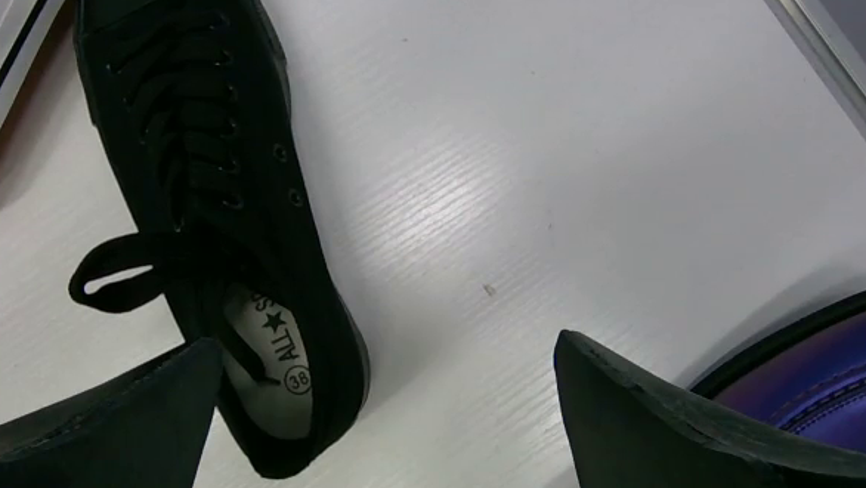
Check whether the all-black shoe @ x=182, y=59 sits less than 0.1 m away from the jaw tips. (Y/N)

N

